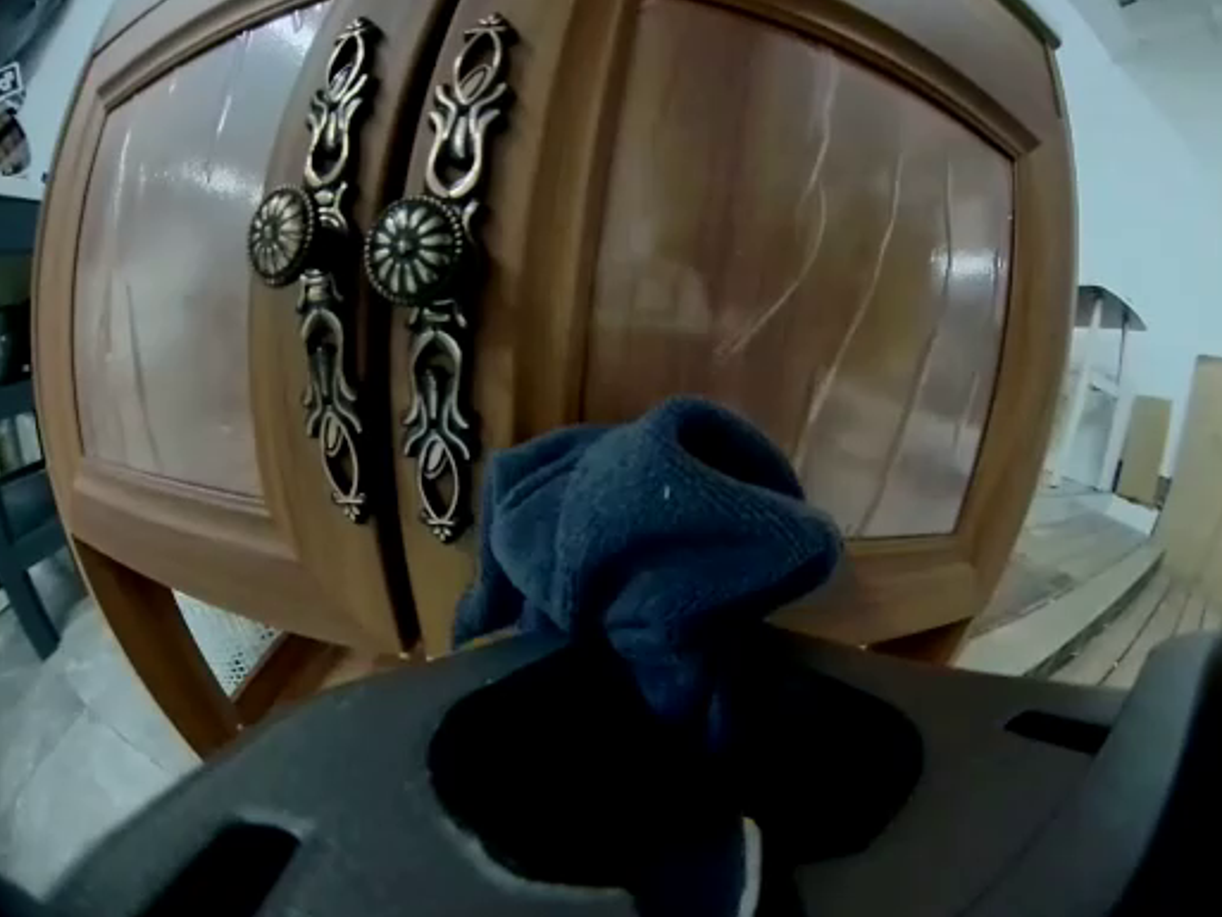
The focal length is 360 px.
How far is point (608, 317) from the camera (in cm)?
9.3
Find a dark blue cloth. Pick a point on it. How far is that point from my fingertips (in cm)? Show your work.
Where the fingertips would meet: at (688, 608), depth ≈ 11.0 cm
Dark blue cloth: at (651, 515), depth ≈ 7.0 cm
Ahead = object depth − fingertip depth = 7.0 − 11.0 = -4.0 cm
Right of the fingertips ≈ -1.0 cm
Down from the fingertips ≈ -3.9 cm
Total distance = √(ahead² + right² + down²) = √((-4.0)² + (-1.0)² + (-3.9)²) = 5.7 cm
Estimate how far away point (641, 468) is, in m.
0.071
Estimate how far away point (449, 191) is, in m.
0.068
